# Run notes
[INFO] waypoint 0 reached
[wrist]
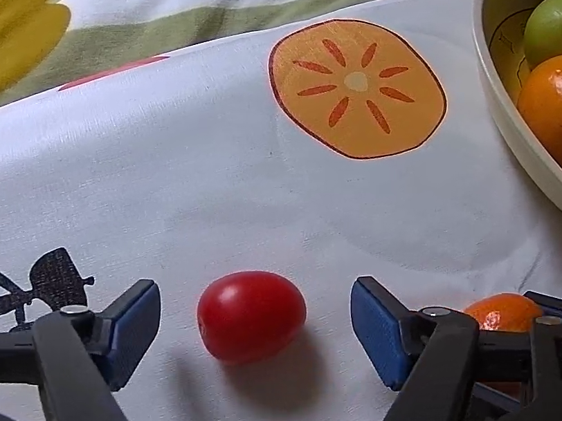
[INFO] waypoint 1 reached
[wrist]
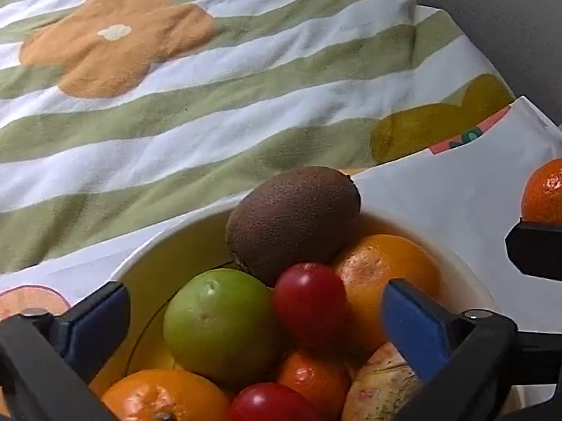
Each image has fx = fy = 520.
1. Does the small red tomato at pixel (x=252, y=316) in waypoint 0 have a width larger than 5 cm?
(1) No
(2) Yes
1
